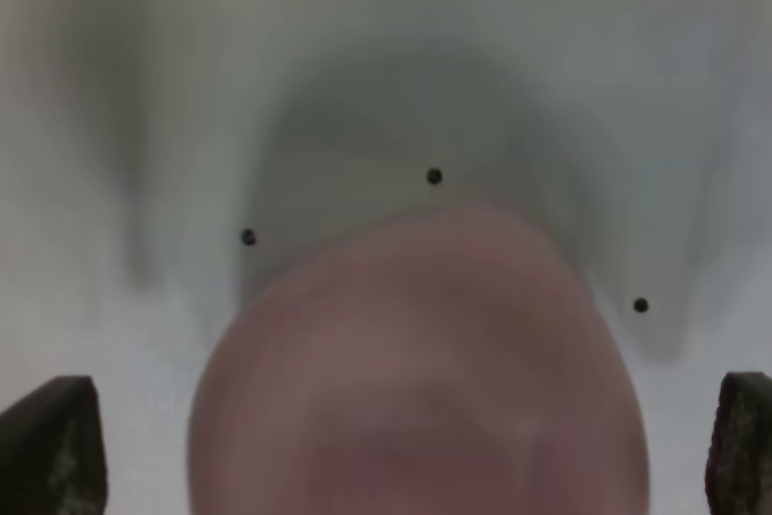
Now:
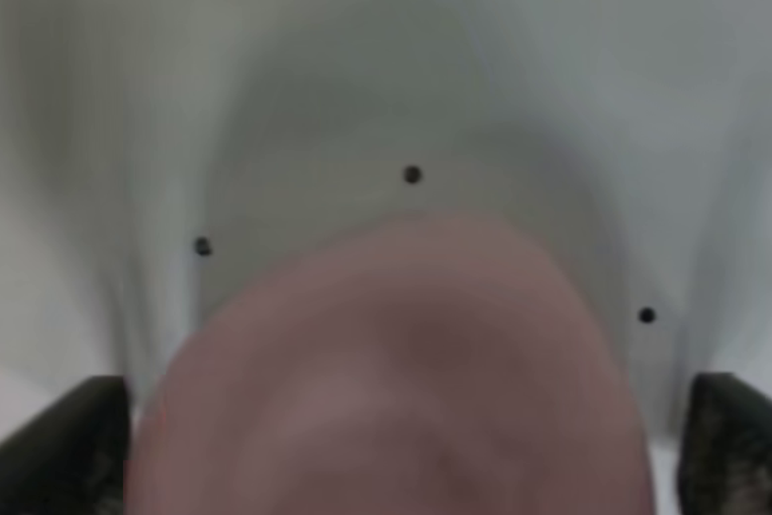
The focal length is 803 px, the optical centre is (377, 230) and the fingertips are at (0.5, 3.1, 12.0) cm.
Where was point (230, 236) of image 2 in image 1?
[272, 227]
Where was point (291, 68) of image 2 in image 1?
[328, 84]
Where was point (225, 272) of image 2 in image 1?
[268, 258]
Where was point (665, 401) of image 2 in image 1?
[656, 379]
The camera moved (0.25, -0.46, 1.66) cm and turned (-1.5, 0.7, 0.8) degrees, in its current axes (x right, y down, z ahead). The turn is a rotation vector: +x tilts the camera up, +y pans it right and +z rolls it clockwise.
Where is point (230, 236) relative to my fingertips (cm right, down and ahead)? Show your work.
In image 1: (272, 227)
Lens distortion: small
Corrected for the turn = (272, 227) rotated by (1.5, -0.7, -0.8) degrees = (262, 207)
Shift in x = 262 - 230 = 32 px
Pixels from centre = 262 - 377 = -115 px
Depth = (focal length · move right - pixels from centre · move ahead) / shift = (803 · 0.25 - (-115) · 1.66) / 32 = (200.75 - (-190.9)) / 32 = 391.65 / 32 = 12.2 cm
Right of the camera = (x - centre x) · depth / focal length = (230 - 377) · 12.2 / 803 = -2.2 cm
Down from the camera = (y - centre y) · depth / focal length = (236 - 230) · 12.2 / 803 = 0.1 cm
From the fingertips = (right, down, depth) - fingertips = (-2.2, 0.1, 12.2) - (0.5, 3.1, 12.0) = (-2.7, -3.0, 0.2) cm
Would closing now pinch that exact spot? no
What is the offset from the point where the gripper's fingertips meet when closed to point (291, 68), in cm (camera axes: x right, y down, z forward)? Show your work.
In image 1: (328, 84)
Lens distortion: small
Corrected for the turn = (328, 84) rotated by (1.5, -0.7, -0.8) degrees = (316, 63)
Shift in x = 316 - 291 = 25 px
Pixels from centre = 316 - 377 = -61 px
Depth = (focal length · move right - pixels from centre · move ahead) / shift = (803 · 0.25 - (-61) · 1.66) / 25 = (200.75 - (-101.26)) / 25 = 302.01 / 25 = 12.1 cm
Right of the camera = (x - centre x) · depth / focal length = (291 - 377) · 12.1 / 803 = -1.3 cm
Down from the camera = (y - centre y) · depth / focal length = (68 - 230) · 12.1 / 803 = -2.4 cm
From the fingertips = (right, down, depth) - fingertips = (-1.3, -2.4, 12.1) - (0.5, 3.1, 12.0) = (-1.8, -5.5, 0.1) cm
Would closing now pinch that exact spot? no
